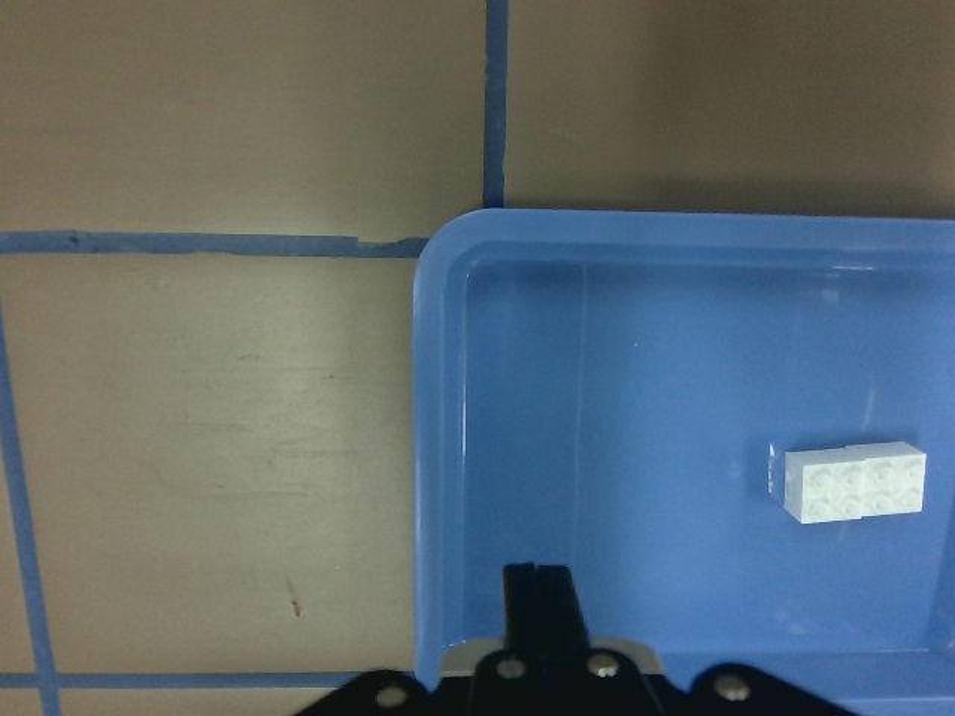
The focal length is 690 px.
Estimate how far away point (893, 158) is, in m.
0.332
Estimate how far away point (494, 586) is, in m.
0.371
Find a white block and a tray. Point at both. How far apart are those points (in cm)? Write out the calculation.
White block: pixel (857, 481), depth ≈ 34.7 cm
Tray: pixel (624, 369), depth ≈ 34.8 cm
Difference in the image plane ≈ 13.0 cm
Depth difference = 34.8 - 34.7 = 0.1 cm
Total distance = √(difference in the image plane² + depth difference²) = √(13.0² + 0.1²) = 13.0 cm
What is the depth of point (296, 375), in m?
0.343
